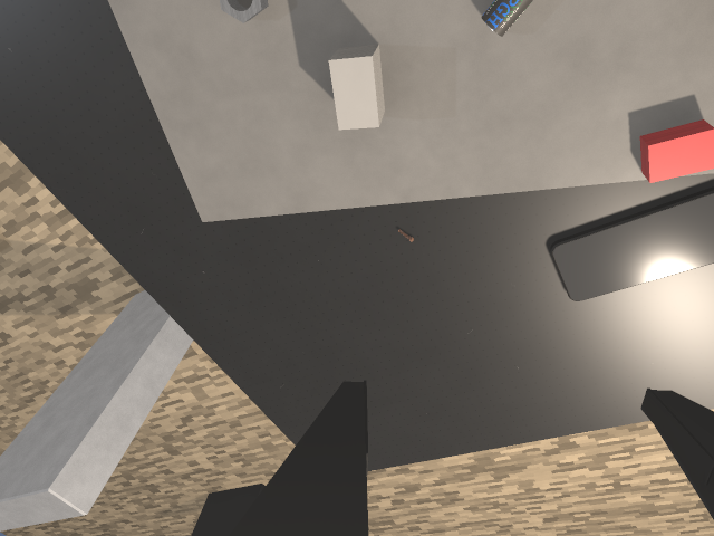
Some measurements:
Between the block at (357,86) and the phone at (638,247), what's closest to the camera?
[A] the phone
[B] the block
B
Give me the range from the camera to point (57,474).
[A] 67.3cm
[B] 264.5cm
[C] 106.2cm
[D] 167.6cm
C
In the actual world, point (634,21) is how far from point (377,367)?
[A] 23.4cm
[B] 143.7cm
[C] 78.5cm
[D] 42.9cm
D
Distance of point (649,162) from camera < 90cm?
[A] Yes
[B] No
A
How much deeper does point (141,345) sit in the image than point (468,179)?
[A] 64.3cm
[B] 98.2cm
B
Could you figure out which of point (115,417) and point (634,21) is farther away?
[A] point (634,21)
[B] point (115,417)
B
Tell me the distance from the viewpoint to point (377,367).
[A] 59.4cm
[B] 112.6cm
[C] 213.2cm
[D] 31.4cm
A
